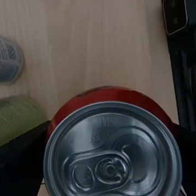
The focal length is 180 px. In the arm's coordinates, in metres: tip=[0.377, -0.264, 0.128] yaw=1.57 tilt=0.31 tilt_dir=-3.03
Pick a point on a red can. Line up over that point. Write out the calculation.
Red can: pixel (109, 147)
Where the gripper would land: (110, 130)
Offset right in the image ≈ -0.002 m
Offset up in the image ≈ 0.000 m
Image right, in the arm's axes = (cos(yaw), sin(yaw)) = (cos(1.57), sin(1.57)) = (0.001, 1.000)
Image up, in the arm's axes = (-sin(yaw), cos(yaw)) = (-1.000, 0.001)
Move = offset right * image right + offset up * image up = -0.002 * (0.001, 1.000) + 0.000 * (-1.000, 0.001) = (0.000, -0.002) m
Target = tip + move = (0.377, -0.264) + (0.000, -0.002) = (0.377, -0.266) m
Distance to move = sqrt(0.000^2 + (-0.002)^2) = 0.002 m
Already lined up (within 0.02 m)? 0.002 < 0.02, so yes
